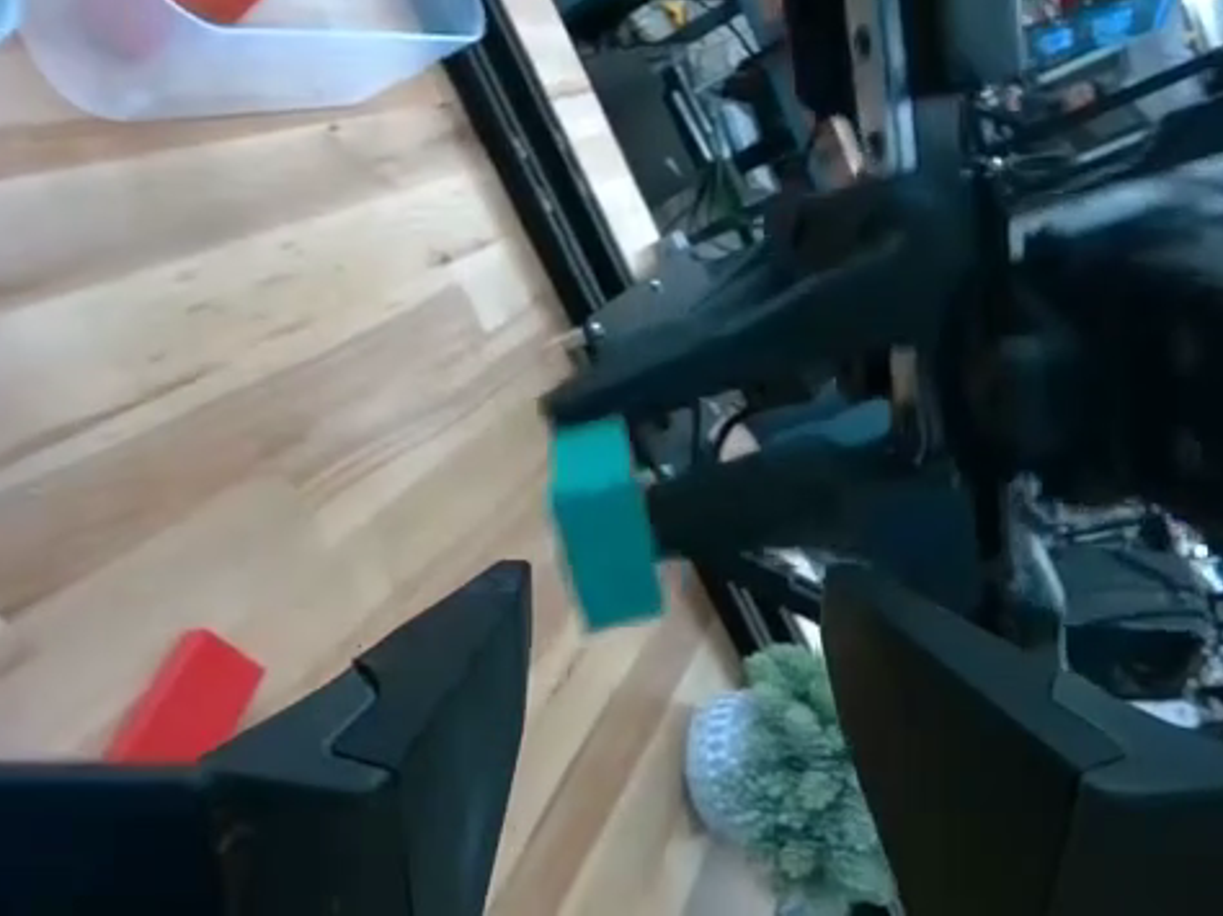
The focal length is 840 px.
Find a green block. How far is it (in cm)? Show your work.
Position in the image: (599, 517)
Endpoints: (560, 535), (645, 513)
Span in the image = sqrt((645 - 560)**2 + (535 - 513)**2) = 88 px
Physical span ~ 1.4 cm
Distance from the camera = focal length * physical span / span in the image = 840 * 1.4 / 88 = 13.4 cm
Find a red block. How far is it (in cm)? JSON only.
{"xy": [187, 710], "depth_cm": 28.4}
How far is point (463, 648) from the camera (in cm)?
7.8
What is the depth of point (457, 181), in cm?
50.4
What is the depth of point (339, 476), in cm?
37.9
